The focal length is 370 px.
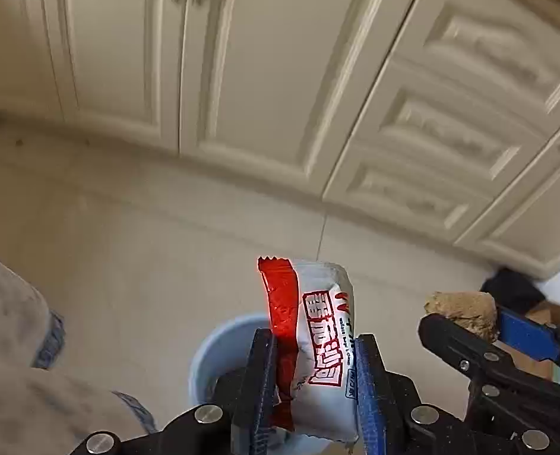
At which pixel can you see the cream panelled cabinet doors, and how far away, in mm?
(252,43), 684 mm

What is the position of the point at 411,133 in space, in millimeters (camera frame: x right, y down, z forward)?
(282, -207, 760)

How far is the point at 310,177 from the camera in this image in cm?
94.5

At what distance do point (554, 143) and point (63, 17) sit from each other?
3.857 feet

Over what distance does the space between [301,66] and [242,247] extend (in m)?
0.47

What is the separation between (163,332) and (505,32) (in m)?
0.92

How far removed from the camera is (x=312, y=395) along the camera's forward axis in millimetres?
111

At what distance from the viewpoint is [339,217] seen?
106.6cm

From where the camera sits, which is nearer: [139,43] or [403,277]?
[139,43]

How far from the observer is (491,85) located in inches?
23.89

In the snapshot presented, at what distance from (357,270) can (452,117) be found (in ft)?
1.57

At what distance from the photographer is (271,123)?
0.84 m

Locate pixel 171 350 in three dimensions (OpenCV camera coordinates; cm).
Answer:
(-24.4, 26.6, 77.0)

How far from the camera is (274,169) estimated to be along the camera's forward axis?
95.6cm

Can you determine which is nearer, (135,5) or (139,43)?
(135,5)

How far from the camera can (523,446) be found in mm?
54

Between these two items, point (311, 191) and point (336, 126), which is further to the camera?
point (311, 191)

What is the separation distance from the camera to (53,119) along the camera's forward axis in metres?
0.98
